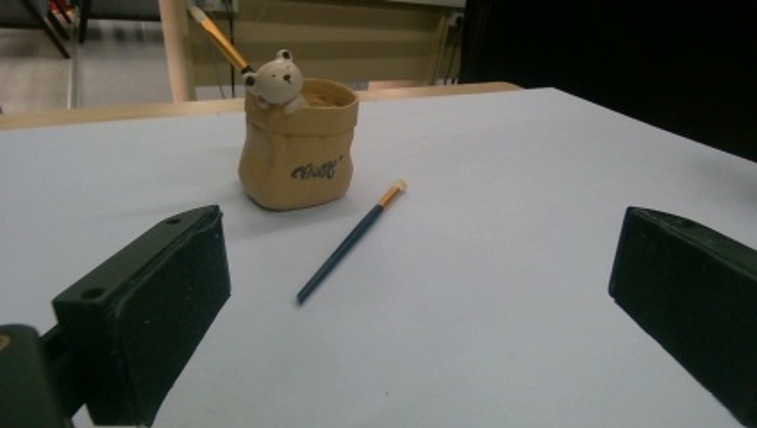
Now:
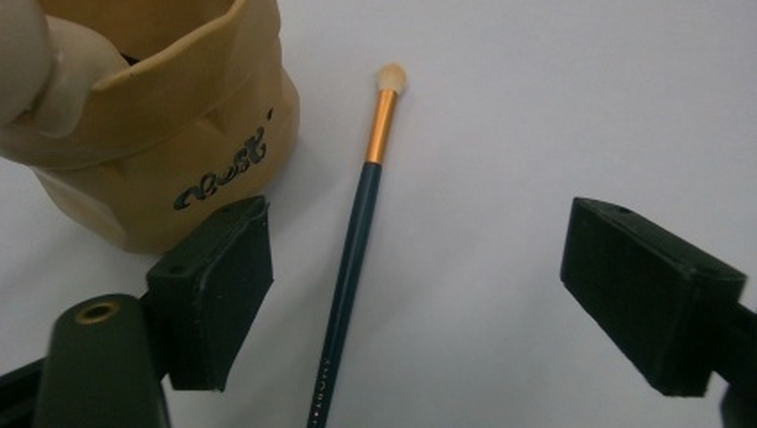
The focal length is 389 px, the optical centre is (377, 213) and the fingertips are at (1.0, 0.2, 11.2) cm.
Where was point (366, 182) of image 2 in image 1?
[374, 210]
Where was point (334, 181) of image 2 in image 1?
[357, 212]
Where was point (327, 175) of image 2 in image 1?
[355, 209]
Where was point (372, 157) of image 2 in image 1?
[380, 203]
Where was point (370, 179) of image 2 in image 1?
[375, 211]
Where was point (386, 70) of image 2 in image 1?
[397, 180]
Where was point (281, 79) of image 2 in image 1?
[349, 150]
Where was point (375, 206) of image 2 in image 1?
[372, 224]
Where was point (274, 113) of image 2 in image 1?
[342, 159]
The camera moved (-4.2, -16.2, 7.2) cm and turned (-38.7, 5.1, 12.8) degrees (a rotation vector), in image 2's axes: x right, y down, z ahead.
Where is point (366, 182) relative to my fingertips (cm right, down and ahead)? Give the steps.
Same point in image 1: (374, 210)
Lens distortion: small
Corrected for the turn = (374, 210) rotated by (38.7, -5.1, -12.8) degrees = (295, -96)
Shift in y = -96 − 182 = -278 px
Pixels from centre = -96 − 213 = -309 px
Depth = (focal length × move down − pixels from centre × move ahead) / shift = (389 × (-16.2) − (-309) × 7.2) / (-278) = (-6301.8 − (-2224.8)) / (-278) = -4077 / (-278) = 14.7 cm
Right of the camera = (x − centre x) × depth / focal length = (366 − 377) × 14.7 / 389 = -0.4 cm
Down from the camera = (y − centre y) × depth / focal length = (182 − 213) × 14.7 / 389 = -1.2 cm
From the fingertips = (right, down, depth) − fingertips = (-0.4, -1.2, 14.7) − (1.0, 0.2, 11.2) = (-1.4, -1.4, 3.5) cm
Is that point where the fingertips would close? no
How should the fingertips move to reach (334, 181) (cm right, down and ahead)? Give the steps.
Same point in image 1: (357, 212)
Lens distortion: small
Corrected for the turn = (357, 212) rotated by (38.7, -5.1, -12.8) degrees = (275, -88)
Shift in y = -88 − 181 = -269 px
Pixels from centre = -88 − 213 = -301 px
Depth = (focal length × move down − pixels from centre × move ahead) / shift = (389 × (-16.2) − (-301) × 7.2) / (-269) = (-6301.8 − (-2167.2)) / (-269) = -4134.6 / (-269) = 15.4 cm
Right of the camera = (x − centre x) × depth / focal length = (334 − 377) × 15.4 / 389 = -1.7 cm
Down from the camera = (y − centre y) × depth / focal length = (181 − 213) × 15.4 / 389 = -1.3 cm
From the fingertips = (right, down, depth) − fingertips = (-1.7, -1.3, 15.4) − (1.0, 0.2, 11.2) = (-2.7, -1.5, 4.2) cm
Is that point where the fingertips would close? no
